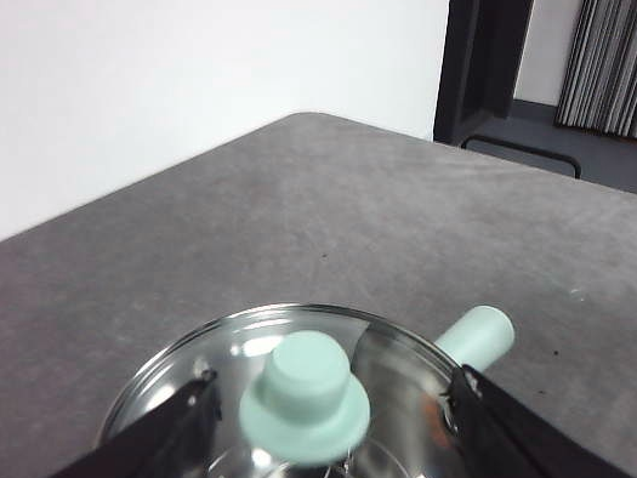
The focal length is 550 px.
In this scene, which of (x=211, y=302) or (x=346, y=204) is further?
(x=346, y=204)

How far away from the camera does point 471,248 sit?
0.611m

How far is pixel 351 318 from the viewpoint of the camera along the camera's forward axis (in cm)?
28.5

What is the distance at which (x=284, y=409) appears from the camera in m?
0.196

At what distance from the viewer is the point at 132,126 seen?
0.692 meters

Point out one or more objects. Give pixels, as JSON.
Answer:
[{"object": "dark doorframe", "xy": [487, 45]}]

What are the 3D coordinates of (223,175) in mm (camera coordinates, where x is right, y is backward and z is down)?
(-127, -748, -85)

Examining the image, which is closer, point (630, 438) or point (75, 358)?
point (630, 438)

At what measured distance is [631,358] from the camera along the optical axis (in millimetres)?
468

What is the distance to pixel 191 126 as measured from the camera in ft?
2.540

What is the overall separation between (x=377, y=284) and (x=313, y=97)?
0.543 meters

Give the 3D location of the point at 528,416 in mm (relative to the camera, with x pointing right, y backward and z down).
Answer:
(36, -94, 31)

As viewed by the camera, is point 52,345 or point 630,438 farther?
point 52,345

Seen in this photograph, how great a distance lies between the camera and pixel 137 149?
710 mm

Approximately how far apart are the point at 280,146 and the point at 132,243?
31.3cm

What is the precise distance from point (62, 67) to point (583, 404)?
58.8cm

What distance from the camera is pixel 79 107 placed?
24.49 inches

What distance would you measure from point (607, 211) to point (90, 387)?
24.49 inches
